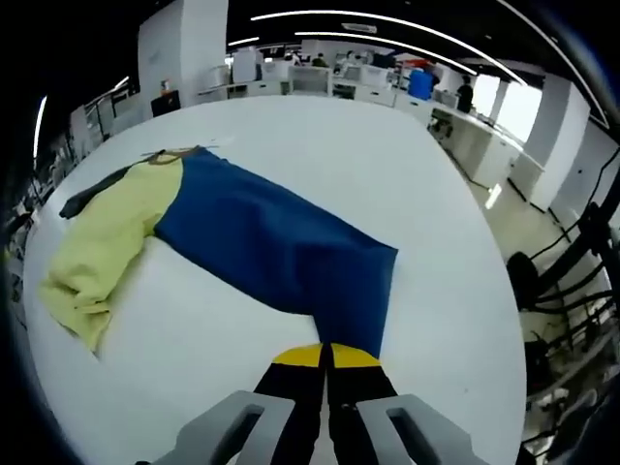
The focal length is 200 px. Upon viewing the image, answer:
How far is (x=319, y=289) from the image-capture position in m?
0.138

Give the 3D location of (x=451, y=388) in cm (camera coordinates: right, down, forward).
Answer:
(9.2, 9.9, 9.7)

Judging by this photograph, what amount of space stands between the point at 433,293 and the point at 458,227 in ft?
0.365

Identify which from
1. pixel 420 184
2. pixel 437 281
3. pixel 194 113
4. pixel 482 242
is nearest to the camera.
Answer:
pixel 437 281

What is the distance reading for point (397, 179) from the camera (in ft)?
0.854

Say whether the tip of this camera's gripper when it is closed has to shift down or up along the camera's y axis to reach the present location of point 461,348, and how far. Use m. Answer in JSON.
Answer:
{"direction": "down", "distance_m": 0.021}

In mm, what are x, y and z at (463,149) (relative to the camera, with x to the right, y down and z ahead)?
(1939, -1349, 2064)

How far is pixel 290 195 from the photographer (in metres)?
0.211

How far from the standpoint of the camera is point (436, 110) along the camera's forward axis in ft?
7.643

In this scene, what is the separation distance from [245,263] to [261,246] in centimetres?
2.0

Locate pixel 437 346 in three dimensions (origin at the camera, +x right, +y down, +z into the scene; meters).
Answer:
(0.085, 0.071, 0.120)

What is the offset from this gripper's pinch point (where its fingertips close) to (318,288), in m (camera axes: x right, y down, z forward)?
(-0.013, -0.028, 0.011)

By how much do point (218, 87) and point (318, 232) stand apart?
2659 mm

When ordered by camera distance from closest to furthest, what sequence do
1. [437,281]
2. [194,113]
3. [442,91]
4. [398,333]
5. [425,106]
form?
[398,333] < [437,281] < [194,113] < [425,106] < [442,91]

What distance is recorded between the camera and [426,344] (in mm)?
121

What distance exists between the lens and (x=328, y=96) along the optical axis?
1617mm

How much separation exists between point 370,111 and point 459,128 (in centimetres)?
267.7

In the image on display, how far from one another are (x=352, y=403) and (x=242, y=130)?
48.7 cm

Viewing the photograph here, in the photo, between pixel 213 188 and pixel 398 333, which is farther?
pixel 213 188

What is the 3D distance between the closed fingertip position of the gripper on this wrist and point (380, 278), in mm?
45

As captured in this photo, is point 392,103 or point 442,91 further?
point 442,91

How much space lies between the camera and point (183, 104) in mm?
1686

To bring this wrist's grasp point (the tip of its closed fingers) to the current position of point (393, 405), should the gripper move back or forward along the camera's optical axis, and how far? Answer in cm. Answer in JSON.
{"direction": "back", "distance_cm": 7.5}

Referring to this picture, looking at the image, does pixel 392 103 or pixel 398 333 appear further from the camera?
pixel 392 103

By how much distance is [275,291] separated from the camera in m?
0.142

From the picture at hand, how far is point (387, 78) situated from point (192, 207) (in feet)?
7.235

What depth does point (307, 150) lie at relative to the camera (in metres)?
0.300
